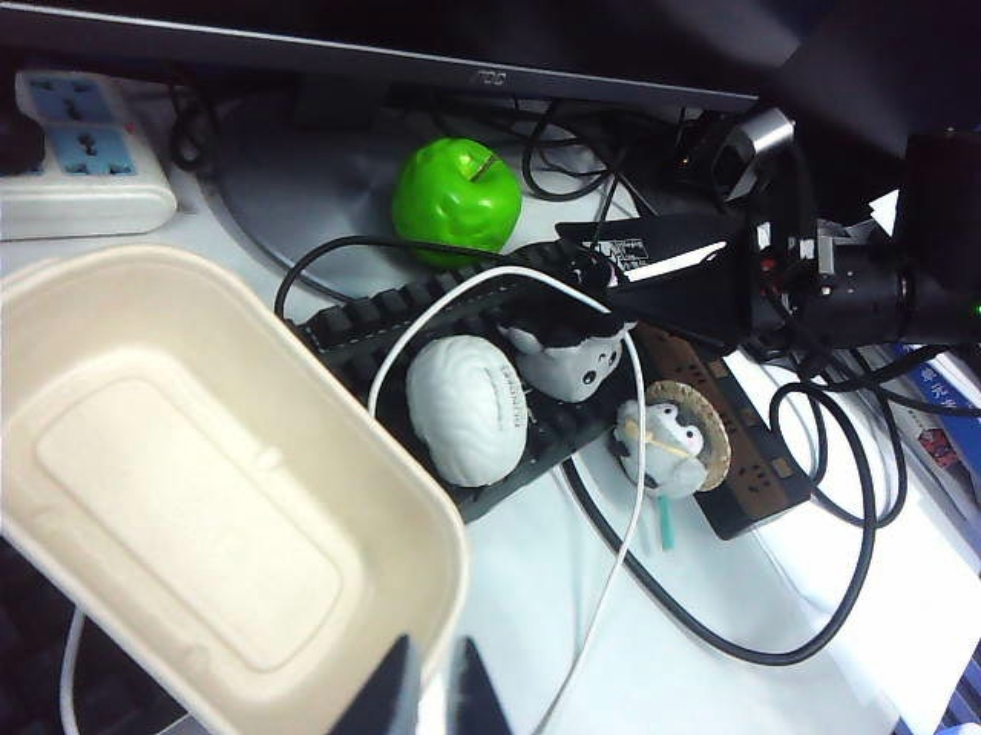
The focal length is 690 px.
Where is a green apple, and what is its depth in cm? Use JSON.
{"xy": [457, 195], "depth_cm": 41.7}
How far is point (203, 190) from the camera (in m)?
0.419
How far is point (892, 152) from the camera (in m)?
0.711
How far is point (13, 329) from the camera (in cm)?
22.2
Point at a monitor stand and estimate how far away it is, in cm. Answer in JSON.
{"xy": [298, 187], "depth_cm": 44.4}
